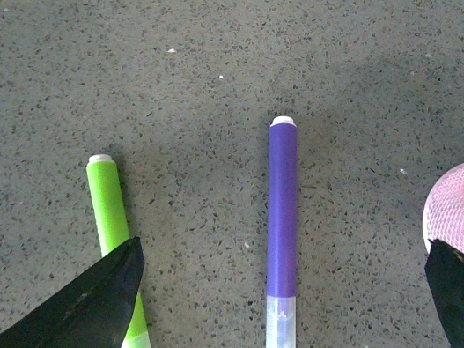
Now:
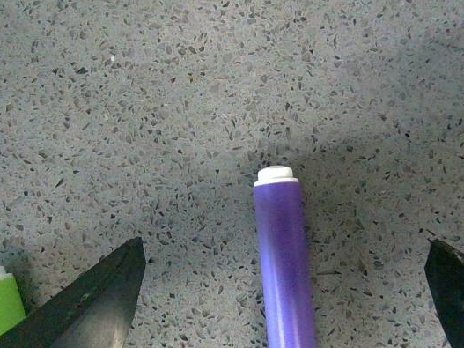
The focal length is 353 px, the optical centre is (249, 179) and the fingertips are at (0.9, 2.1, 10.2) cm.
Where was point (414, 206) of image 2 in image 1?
[364, 154]
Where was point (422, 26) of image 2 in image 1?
[379, 51]
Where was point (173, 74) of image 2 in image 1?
[227, 59]
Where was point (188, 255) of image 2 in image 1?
[224, 166]
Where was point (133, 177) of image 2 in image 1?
[195, 116]
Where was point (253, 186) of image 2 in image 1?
[269, 128]
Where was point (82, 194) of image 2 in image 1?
[162, 122]
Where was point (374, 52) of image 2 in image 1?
[349, 62]
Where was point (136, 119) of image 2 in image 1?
[201, 82]
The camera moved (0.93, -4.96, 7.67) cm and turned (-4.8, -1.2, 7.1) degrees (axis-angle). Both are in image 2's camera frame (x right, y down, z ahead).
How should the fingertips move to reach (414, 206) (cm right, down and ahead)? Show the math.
Match in image 1: (364, 154)
Lens distortion: small
Without the rotation = (364, 154) rotated by (4.8, 1.2, -7.1) degrees = (368, 109)
Parallax in y = 109 - 206 = -97 px
Pixels from centre = 109 - 179 = -70 px
Depth = (focal length * move down - pixels from centre * move ahead) / parallax = (353 * (-4.96) - (-70) * 7.67) / (-97) = (-1750.88 - (-536.9)) / (-97) = -1213.98 / (-97) = 12.5 cm
Right of the camera = (x - centre x) * depth / focal length = (414 - 249) * 12.5 / 353 = 5.8 cm
Down from the camera = (y - centre y) * depth / focal length = (206 - 179) * 12.5 / 353 = 1.0 cm
Offset = (right, down, depth) - fingertips = (5.8, 1.0, 12.5) - (0.9, 2.1, 10.2) = (4.9, -1.1, 2.3) cm
Between the fingers? no
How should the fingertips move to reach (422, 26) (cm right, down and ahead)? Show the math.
Match in image 1: (379, 51)
Lens distortion: small
Without the rotation = (379, 51) rotated by (4.8, 1.2, -7.1) degrees = (373, -1)
Parallax in x = 373 - 422 = -49 px
Pixels from centre = 373 - 249 = 124 px
Depth = (focal length * move right - pixels from centre * move ahead) / parallax = (353 * 0.93 - 124 * 7.67) / (-49) = (328.29 - 951.08) / (-49) = -622.79 / (-49) = 12.7 cm
Right of the camera = (x - centre x) * depth / focal length = (422 - 249) * 12.7 / 353 = 6.2 cm
Down from the camera = (y - centre y) * depth / focal length = (26 - 179) * 12.7 / 353 = -5.5 cm
Offset = (right, down, depth) - fingertips = (6.2, -5.5, 12.7) - (0.9, 2.1, 10.2) = (5.3, -7.6, 2.5) cm
Between the fingers? no
